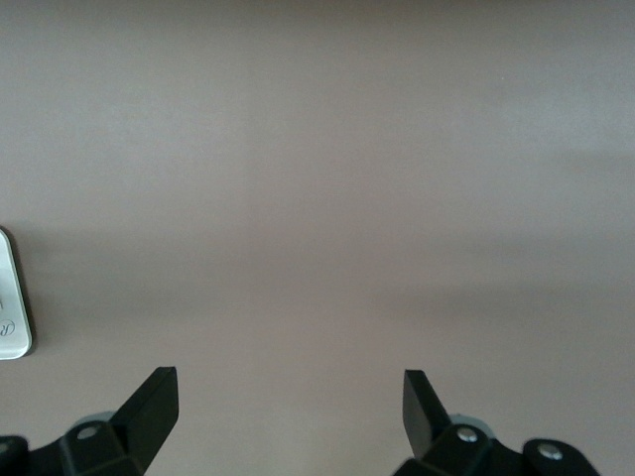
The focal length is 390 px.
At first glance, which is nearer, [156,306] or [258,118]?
[258,118]

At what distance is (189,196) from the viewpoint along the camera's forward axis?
1.848 ft

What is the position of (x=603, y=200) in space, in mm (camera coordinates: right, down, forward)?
(404, -55, 541)

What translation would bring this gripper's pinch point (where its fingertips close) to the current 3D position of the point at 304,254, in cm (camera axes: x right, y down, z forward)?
(-1.3, -3.8, 40.8)

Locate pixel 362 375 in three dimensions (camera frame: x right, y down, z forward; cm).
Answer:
(6.7, 21.4, 60.5)

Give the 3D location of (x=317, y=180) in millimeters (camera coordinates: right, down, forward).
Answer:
(-4, -84, 552)

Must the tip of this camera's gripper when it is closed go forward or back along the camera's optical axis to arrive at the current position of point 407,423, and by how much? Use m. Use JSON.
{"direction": "back", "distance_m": 0.024}

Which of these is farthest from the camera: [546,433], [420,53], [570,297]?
[546,433]

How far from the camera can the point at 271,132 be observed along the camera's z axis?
54.2 centimetres

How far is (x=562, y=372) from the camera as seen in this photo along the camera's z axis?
0.59 metres

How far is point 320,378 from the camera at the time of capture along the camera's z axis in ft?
2.00

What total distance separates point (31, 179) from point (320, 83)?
452 mm

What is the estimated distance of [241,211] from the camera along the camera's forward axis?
564mm

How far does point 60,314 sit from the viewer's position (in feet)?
1.99

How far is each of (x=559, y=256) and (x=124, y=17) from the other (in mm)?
702

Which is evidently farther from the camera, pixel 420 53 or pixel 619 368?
pixel 619 368

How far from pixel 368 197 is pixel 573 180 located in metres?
0.29

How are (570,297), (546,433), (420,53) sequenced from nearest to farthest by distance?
(420,53), (570,297), (546,433)

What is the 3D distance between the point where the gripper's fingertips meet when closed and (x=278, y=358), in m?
0.46

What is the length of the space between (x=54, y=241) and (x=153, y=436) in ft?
1.90

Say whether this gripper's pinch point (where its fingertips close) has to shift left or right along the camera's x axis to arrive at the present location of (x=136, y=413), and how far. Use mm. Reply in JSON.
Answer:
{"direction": "left", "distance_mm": 45}

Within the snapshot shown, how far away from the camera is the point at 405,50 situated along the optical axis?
0.52 metres

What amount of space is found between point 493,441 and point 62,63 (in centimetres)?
66.8

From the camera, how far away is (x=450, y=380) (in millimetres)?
600

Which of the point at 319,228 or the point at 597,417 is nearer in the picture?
the point at 319,228

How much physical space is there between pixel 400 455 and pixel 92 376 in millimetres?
522

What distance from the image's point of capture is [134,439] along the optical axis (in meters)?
0.12
